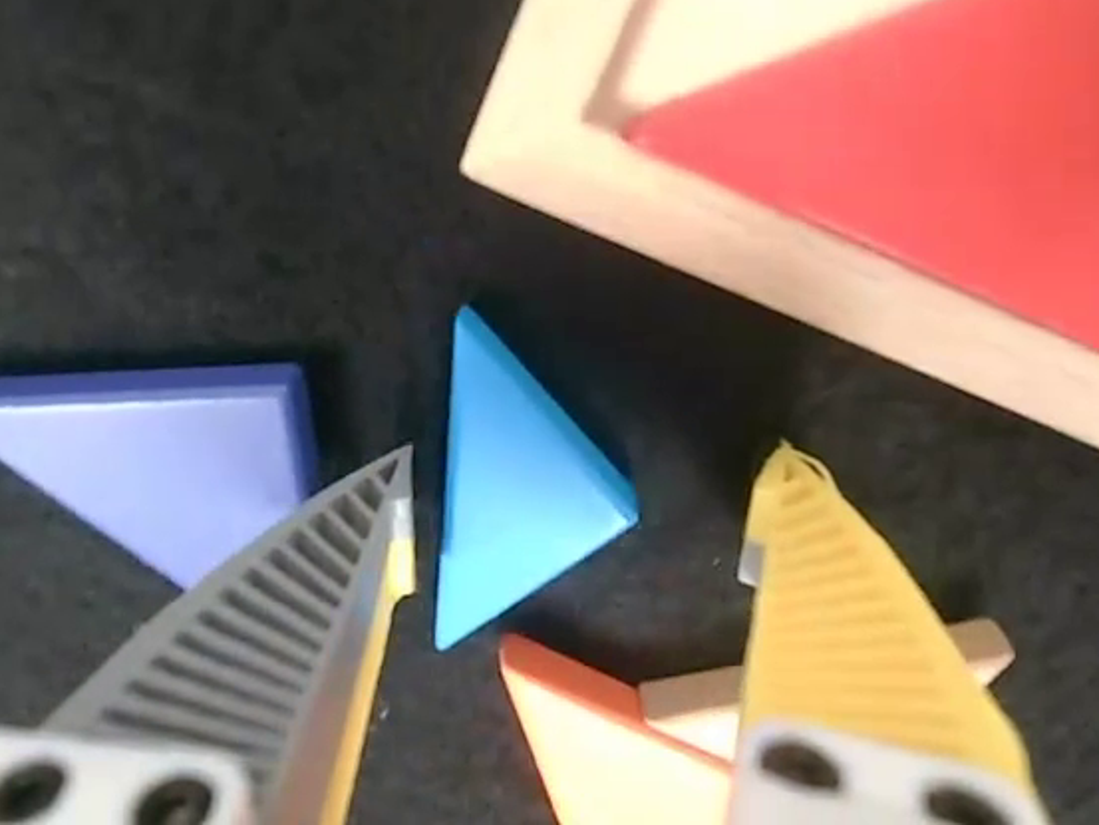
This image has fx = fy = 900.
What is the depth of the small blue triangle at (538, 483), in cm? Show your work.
Real span ≈ 2.6 cm
Endpoints: (443, 477), (635, 490)
Span in the image = √((635 - 443)² + (490 - 477)²) = 192 px
Distance from the camera = focal length · real span / span in the image = 900 · 2.6 / 192 = 12.2 cm
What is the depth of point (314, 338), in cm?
11.5
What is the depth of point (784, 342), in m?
0.113
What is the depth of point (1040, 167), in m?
0.098
